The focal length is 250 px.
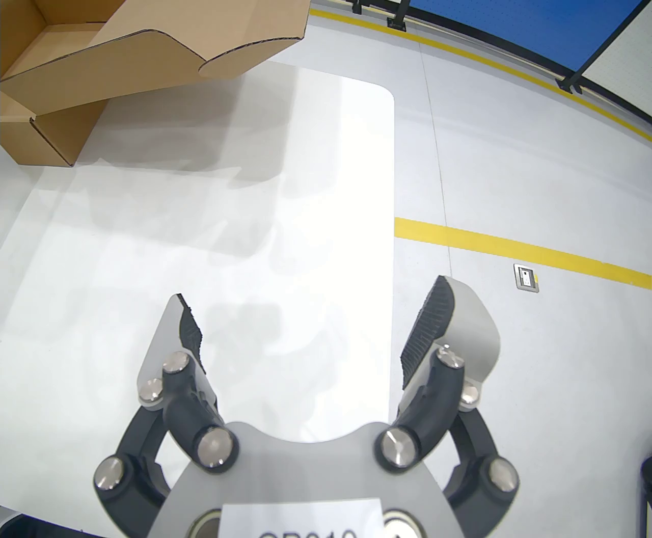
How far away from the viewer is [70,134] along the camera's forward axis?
0.819ft

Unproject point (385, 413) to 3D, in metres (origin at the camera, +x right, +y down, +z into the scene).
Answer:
(0.062, 0.134, 0.224)

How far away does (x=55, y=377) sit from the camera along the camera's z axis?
0.655 feet

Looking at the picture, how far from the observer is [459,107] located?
3.812 feet

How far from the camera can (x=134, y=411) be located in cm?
20.1

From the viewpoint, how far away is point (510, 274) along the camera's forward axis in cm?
92.9

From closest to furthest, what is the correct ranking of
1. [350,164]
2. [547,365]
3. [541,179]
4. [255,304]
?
[255,304], [350,164], [547,365], [541,179]

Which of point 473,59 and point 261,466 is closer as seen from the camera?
point 261,466

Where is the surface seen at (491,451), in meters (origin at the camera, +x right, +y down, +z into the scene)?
(0.052, 0.055, 0.070)

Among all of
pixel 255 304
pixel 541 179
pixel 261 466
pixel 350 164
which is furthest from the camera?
pixel 541 179

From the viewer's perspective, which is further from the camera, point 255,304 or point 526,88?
point 526,88

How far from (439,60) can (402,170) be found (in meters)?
0.878

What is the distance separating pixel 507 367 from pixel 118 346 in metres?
1.055

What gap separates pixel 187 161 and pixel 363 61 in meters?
1.346

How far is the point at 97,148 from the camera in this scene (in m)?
0.275

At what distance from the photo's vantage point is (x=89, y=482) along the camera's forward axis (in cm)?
18.0

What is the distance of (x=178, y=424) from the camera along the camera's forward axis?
0.065 m

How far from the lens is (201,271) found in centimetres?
24.4

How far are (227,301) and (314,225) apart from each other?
0.396 feet

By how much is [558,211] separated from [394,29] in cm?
134.3

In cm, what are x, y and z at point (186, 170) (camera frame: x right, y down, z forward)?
(-15.3, -11.3, 27.9)

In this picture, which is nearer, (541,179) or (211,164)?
(211,164)

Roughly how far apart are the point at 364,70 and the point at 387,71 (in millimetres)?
123
